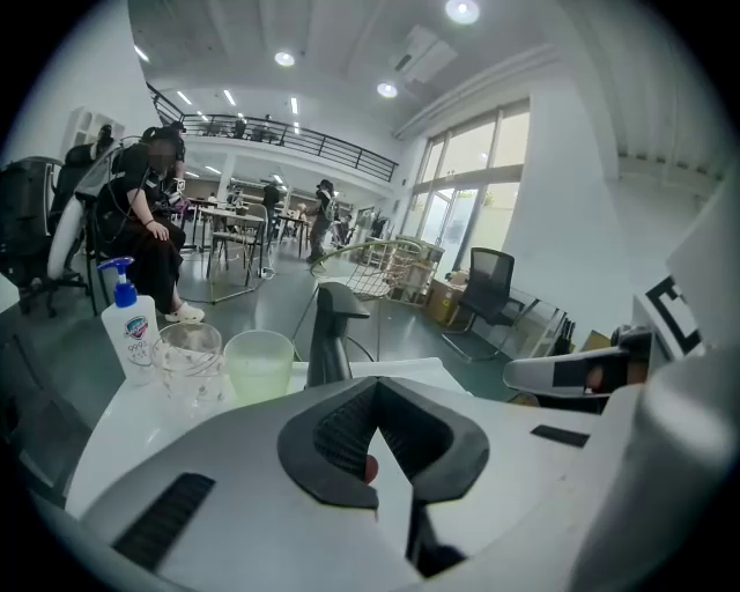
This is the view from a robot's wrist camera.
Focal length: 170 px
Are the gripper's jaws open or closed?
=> The jaws are partly open, with a gap between them, though their far tips come together.
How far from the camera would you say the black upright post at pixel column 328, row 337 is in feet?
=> about 0.6 feet
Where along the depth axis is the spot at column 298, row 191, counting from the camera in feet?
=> about 15.9 feet
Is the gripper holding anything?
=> It doesn't appear to be holding anything, though a small reddish object can be seen through the gap between its jaws.
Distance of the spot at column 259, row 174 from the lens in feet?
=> about 14.3 feet
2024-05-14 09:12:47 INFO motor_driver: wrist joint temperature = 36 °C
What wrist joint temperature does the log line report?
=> 36 °C
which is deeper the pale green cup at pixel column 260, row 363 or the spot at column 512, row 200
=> the spot at column 512, row 200
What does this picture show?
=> A wide-angle view over a gripper shows a white table with a pump bottle and two cups, in a large bright room with people, chairs, desks and a railed upper level.
